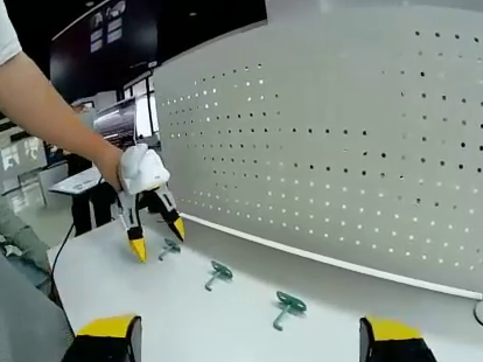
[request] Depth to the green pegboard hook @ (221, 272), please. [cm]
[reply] Approximately 37.3 cm.
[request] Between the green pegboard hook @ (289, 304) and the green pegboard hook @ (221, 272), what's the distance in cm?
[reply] Approximately 12.6 cm.
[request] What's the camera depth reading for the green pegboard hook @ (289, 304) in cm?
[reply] Approximately 29.2 cm.
